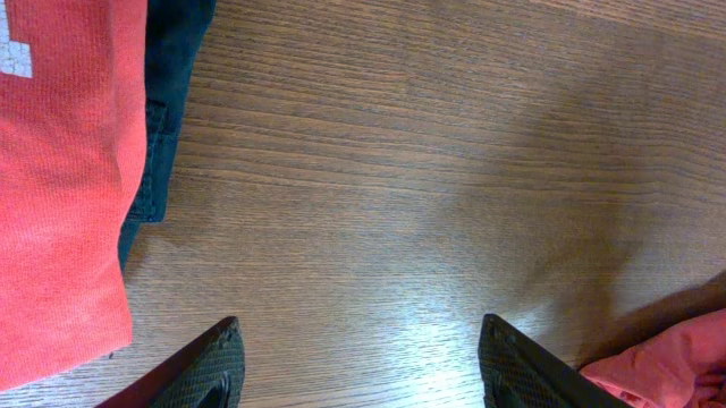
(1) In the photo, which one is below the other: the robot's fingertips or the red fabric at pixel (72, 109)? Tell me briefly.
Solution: The robot's fingertips appear below the red fabric at pixel (72, 109) in the photo.
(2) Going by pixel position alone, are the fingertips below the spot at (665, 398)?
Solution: No.
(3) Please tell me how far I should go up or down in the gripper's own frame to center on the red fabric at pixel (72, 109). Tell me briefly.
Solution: It's 54mm up.
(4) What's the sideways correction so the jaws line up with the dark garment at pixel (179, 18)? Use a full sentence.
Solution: The lateral offset of the dark garment at pixel (179, 18) from the gripper fingertips is 67mm left.
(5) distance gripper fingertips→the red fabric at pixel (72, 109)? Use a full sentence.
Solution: Measured from the fingertips, the red fabric at pixel (72, 109) is 91mm away.
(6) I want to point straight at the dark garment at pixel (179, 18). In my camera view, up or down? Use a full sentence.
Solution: Going by the hand-eye camera, the hand must shift toward the dark garment at pixel (179, 18) up.
